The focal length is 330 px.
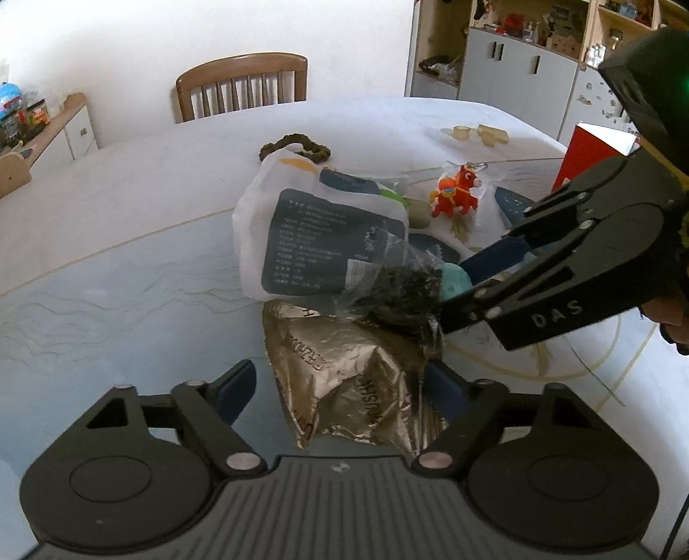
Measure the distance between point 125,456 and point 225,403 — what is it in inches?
2.00

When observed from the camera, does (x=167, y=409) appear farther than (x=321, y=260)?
No

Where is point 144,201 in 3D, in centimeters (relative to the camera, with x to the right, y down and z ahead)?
(-21.1, -8.5, 29.5)

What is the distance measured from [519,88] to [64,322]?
8.588 ft

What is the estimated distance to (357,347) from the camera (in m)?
0.140

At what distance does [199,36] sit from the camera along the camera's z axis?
794mm

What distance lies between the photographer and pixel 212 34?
0.811m

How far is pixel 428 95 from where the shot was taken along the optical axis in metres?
2.679

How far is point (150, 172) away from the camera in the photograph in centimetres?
34.2

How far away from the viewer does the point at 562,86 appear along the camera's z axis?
1.512m

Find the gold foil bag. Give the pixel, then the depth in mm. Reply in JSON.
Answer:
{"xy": [352, 380], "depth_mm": 132}

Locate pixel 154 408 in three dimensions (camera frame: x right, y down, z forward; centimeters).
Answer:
(-5.5, 3.7, 7.8)

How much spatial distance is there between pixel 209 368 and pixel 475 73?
2.817 meters

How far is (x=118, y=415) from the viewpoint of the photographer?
7.3 cm

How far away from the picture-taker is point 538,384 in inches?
6.93

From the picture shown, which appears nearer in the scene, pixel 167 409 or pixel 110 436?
pixel 110 436

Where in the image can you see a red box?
[591, 156]

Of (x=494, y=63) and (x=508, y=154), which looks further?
(x=494, y=63)

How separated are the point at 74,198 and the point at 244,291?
13.39 inches
